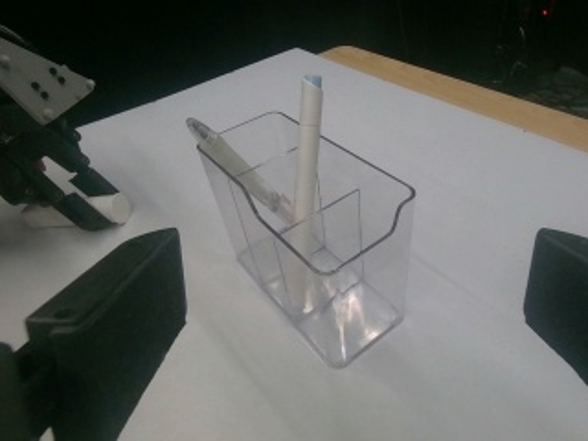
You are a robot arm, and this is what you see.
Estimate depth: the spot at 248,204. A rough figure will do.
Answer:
Maybe 21 cm.
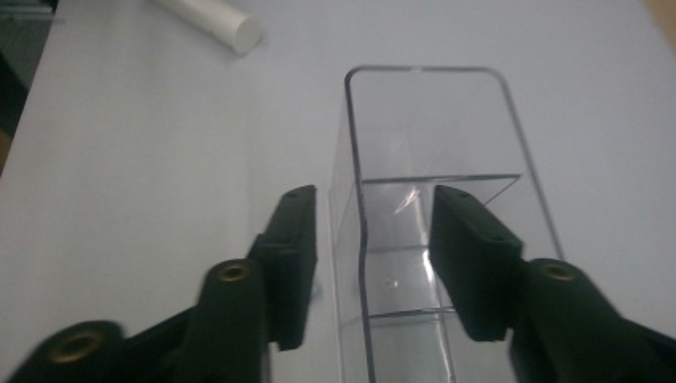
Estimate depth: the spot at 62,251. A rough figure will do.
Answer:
Maybe 19 cm.
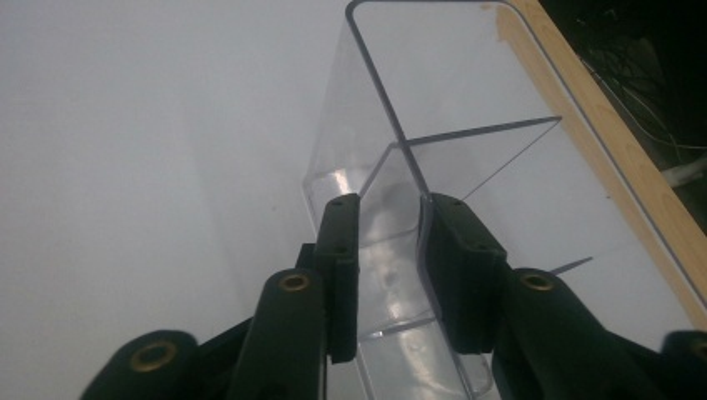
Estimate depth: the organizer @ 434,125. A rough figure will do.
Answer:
Maybe 23 cm.
